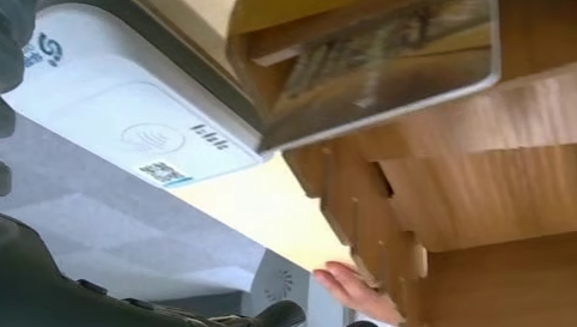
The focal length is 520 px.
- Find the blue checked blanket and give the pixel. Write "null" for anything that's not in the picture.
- null
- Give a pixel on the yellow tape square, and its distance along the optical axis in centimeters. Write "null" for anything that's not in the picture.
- null
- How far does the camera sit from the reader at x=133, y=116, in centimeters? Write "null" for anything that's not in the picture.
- Around 25.7 cm.
